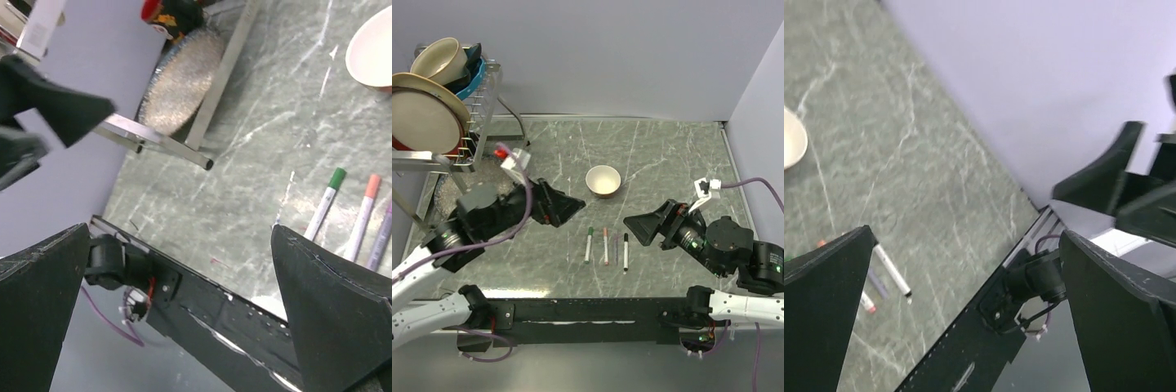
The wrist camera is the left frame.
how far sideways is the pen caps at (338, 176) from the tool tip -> Right by 0.209 meters.
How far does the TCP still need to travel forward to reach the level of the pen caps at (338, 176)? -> 0.224 meters.
